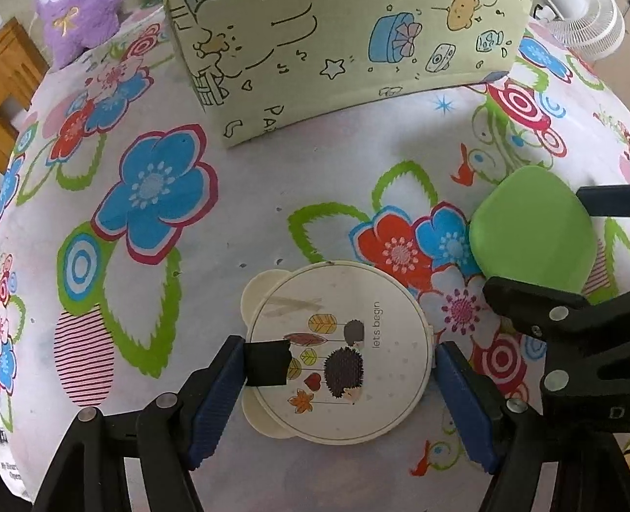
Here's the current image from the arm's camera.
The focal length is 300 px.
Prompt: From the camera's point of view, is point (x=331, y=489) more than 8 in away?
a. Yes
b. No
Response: b

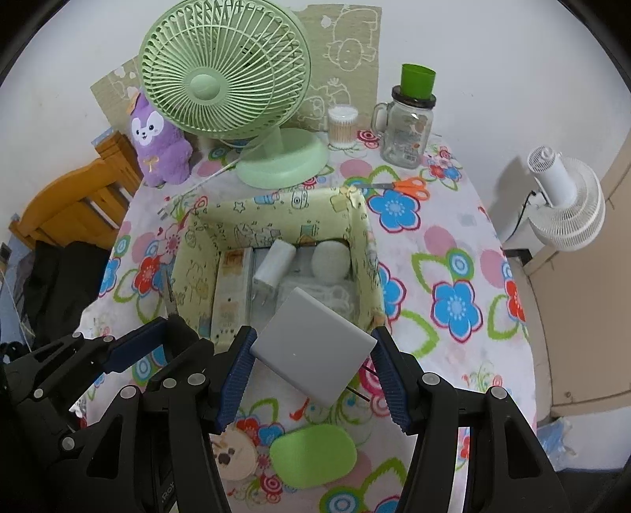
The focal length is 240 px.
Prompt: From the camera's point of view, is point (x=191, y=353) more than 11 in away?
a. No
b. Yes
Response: a

